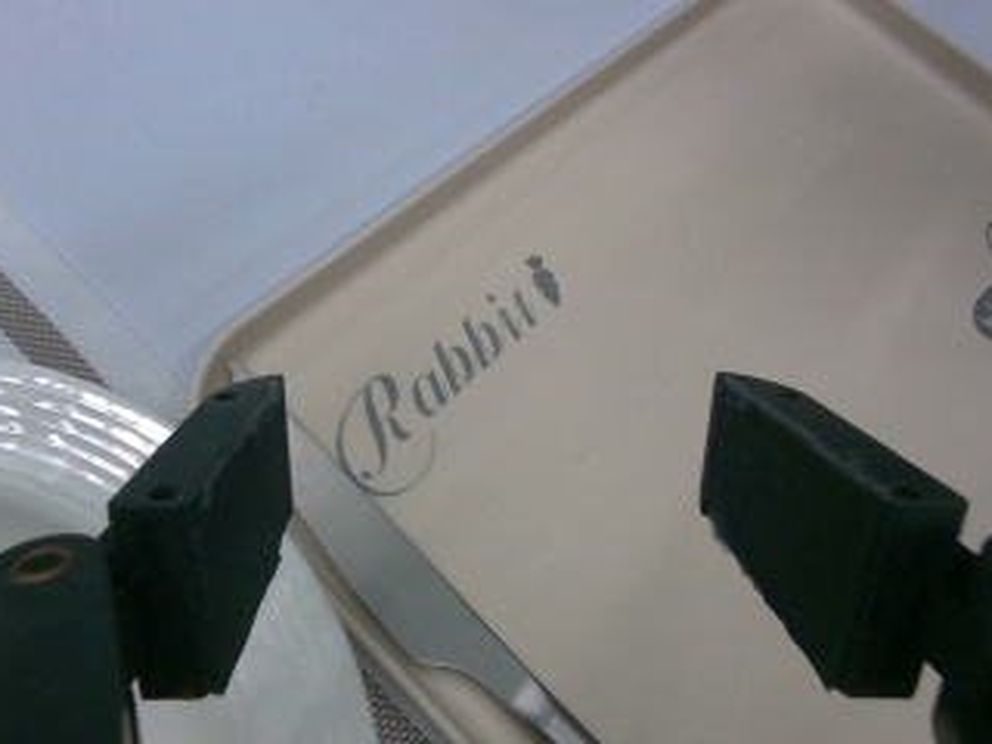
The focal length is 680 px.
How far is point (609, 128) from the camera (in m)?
0.269
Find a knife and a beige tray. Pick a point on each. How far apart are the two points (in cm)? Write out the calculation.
Knife: pixel (432, 624), depth: about 17.9 cm
Beige tray: pixel (798, 206), depth: about 27.3 cm
Gap across the image: about 20.0 cm
Depth gap = 27.3 - 17.9 = 9.4 cm
Distance = sqrt(gap across the image^2 + depth gap^2) = sqrt(20.0^2 + 9.4^2) = 22.1 cm
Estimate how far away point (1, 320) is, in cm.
19.5
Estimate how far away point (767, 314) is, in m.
0.247
